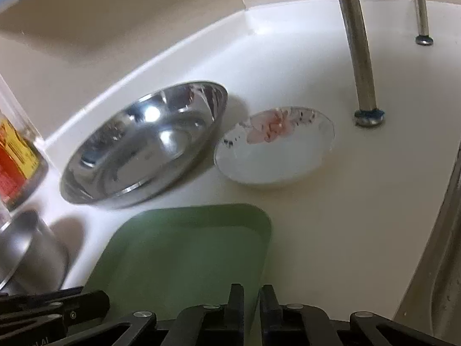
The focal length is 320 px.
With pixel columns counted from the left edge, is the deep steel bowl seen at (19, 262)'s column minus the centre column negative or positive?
Negative.
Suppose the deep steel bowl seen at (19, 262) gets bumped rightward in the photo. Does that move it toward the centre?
Yes.
